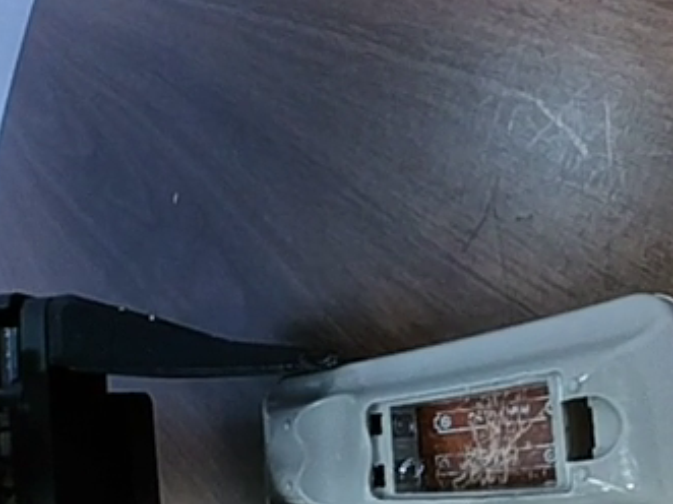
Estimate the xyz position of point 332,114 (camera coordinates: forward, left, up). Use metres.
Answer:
(0.219, 0.001, 0.044)

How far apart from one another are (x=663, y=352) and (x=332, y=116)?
0.132 m

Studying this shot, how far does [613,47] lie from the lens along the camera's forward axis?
14.6 centimetres

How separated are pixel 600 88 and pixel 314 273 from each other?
10.9 cm

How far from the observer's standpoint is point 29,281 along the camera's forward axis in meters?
0.453

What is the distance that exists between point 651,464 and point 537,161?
0.076 metres

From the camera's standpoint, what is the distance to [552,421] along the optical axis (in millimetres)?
135

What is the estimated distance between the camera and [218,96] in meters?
0.274

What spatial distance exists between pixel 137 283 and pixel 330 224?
13.9 cm

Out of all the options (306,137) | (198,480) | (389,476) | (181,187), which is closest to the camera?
(389,476)

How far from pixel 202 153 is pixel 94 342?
118 millimetres

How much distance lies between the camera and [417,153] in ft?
0.624

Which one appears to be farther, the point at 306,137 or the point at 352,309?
the point at 306,137

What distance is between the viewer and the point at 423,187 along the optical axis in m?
0.188

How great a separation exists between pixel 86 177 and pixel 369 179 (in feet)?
0.766

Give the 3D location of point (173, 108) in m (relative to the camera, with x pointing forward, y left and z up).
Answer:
(0.303, 0.074, 0.064)

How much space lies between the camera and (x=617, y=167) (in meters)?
0.144

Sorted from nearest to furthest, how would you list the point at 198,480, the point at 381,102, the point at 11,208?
the point at 381,102
the point at 198,480
the point at 11,208

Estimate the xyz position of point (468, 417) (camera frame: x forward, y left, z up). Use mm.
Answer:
(154, -30, -38)

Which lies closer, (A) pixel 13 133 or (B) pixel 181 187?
(B) pixel 181 187

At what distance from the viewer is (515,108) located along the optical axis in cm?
16.7

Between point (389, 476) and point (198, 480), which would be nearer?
point (389, 476)

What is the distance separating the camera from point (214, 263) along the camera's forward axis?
0.265m
